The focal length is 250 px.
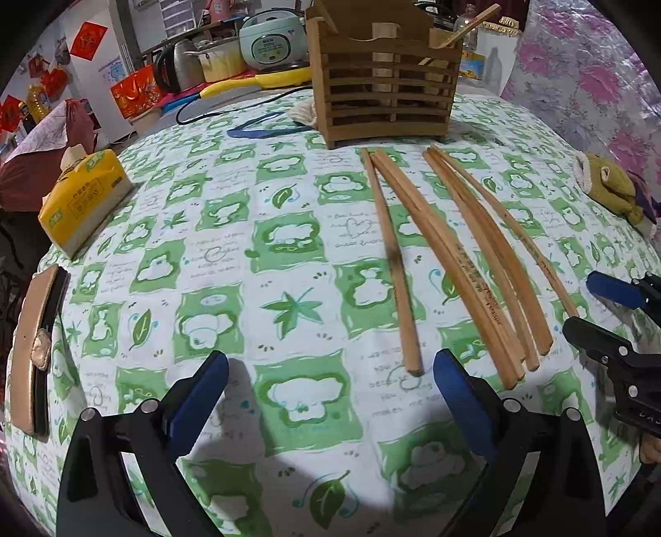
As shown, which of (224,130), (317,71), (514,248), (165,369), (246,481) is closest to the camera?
(246,481)

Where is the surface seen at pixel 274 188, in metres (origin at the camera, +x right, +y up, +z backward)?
(-0.045, 0.074, -0.189)

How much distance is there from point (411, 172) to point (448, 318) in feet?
0.448

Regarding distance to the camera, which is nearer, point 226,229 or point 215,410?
point 215,410

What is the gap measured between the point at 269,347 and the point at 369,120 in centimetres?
22.5

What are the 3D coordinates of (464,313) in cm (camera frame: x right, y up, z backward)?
(7.3, -1.7, -12.5)

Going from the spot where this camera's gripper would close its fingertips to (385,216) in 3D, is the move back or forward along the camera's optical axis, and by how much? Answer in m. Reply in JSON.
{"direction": "forward", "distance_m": 0.036}

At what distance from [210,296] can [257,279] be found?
1.18 inches

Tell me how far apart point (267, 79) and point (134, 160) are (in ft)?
1.098

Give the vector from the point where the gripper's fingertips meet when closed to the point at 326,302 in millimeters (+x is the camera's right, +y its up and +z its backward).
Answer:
(-2, 24, -2)

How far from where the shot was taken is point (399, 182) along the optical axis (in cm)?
18.6

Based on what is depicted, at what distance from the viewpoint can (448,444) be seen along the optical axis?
88 mm

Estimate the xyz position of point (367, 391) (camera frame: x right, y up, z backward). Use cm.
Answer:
(1.6, -4.9, -10.6)

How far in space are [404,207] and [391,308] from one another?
0.275 feet

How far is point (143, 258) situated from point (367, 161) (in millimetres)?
204

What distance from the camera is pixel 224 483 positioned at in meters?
0.079

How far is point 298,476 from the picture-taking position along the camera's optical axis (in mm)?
84

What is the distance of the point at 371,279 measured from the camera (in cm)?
14.0

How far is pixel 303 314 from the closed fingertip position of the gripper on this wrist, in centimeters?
2.3

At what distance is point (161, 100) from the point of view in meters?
0.582

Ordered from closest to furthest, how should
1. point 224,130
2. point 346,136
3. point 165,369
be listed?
point 165,369, point 346,136, point 224,130

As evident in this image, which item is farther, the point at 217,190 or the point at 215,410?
the point at 217,190

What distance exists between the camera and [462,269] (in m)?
0.136

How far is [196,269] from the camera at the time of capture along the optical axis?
0.482 ft

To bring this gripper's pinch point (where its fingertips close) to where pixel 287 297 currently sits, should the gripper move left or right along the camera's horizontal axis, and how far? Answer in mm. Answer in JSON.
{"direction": "left", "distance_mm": 23}

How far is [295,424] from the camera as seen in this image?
0.098 meters

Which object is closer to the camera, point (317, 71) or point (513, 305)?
point (513, 305)
